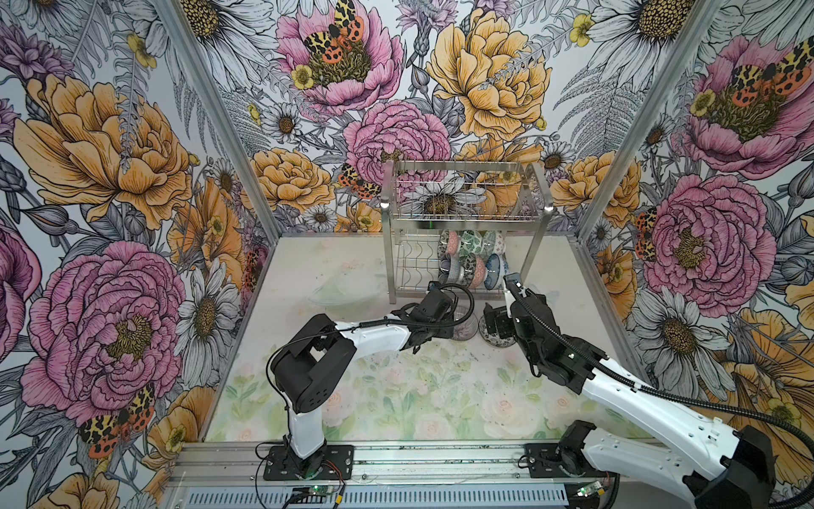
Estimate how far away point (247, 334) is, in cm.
96.0
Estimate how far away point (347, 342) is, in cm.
49.8
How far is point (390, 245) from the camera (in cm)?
83.9
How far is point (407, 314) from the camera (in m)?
0.709
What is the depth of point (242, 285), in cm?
103.7
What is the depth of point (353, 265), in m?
1.130
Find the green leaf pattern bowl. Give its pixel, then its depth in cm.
(470, 239), 112.8 cm
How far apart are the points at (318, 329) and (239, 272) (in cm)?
65.8
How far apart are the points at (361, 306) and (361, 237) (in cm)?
32.3
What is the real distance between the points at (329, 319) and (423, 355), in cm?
46.5
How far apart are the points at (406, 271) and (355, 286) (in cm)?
17.8
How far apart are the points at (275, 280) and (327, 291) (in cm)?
18.4
